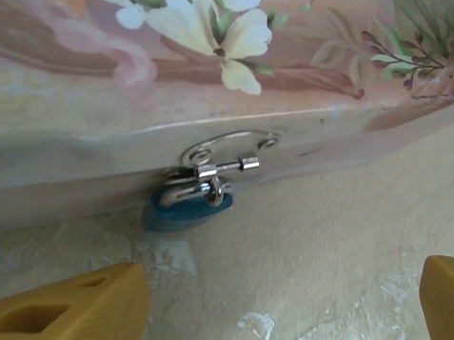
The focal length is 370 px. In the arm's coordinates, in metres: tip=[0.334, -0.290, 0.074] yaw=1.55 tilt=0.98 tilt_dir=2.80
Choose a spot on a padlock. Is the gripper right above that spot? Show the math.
Padlock: at (187, 211)
Going straight down, the gripper lands at: (215, 288)
Offset right in the picture ≈ -0.021 m
Offset up in the picture ≈ 0.018 m
Picture right, in the arm's axes = (cos(yaw), sin(yaw)) = (cos(1.55), sin(1.55)) = (0.021, 1.000)
Picture up, in the arm's axes = (-sin(yaw), cos(yaw)) = (-1.000, 0.021)
Move = offset right × picture right + offset up × picture up = -0.021 × (0.021, 1.000) + 0.018 × (-1.000, 0.021) = (-0.018, -0.021) m
Target = tip + move = (0.334, -0.290) + (-0.018, -0.021) = (0.316, -0.311) m
Distance to move = √((-0.018)² + (-0.021)²) = 0.028 m
Lined up (within 0.02 m)? 0.028 ≥ 0.02, so no
